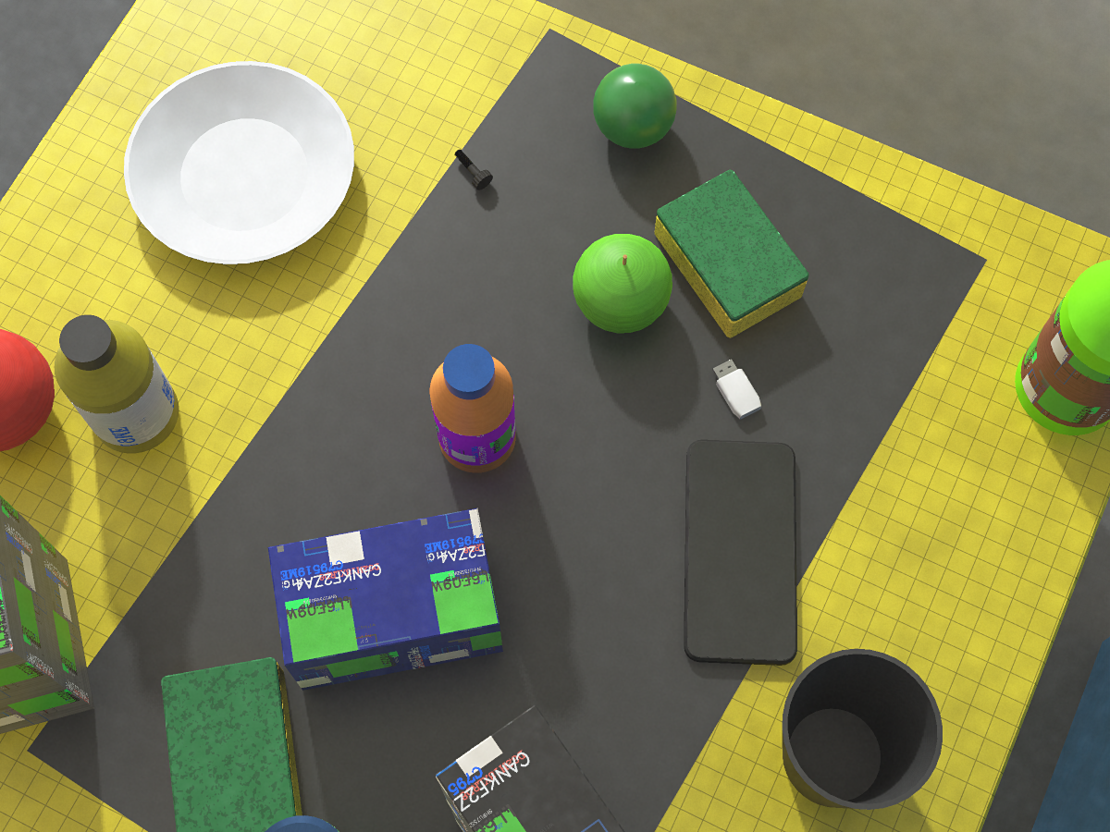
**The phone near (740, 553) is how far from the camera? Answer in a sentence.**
I'd say 103.0 cm.

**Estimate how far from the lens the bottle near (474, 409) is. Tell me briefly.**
Looks like 97.0 cm.

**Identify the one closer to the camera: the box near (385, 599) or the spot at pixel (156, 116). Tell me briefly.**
The box near (385, 599), I think.

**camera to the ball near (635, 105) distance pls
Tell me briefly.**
Looks like 109.0 cm.

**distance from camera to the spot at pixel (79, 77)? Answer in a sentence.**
The spot at pixel (79, 77) sits about 207.8 cm away.

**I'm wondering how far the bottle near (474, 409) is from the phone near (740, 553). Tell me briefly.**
Best guess: 19.6 cm.

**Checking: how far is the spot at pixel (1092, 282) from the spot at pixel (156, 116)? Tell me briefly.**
Approximately 62.1 cm.

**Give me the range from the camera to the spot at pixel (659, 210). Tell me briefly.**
Roughly 108.5 cm.

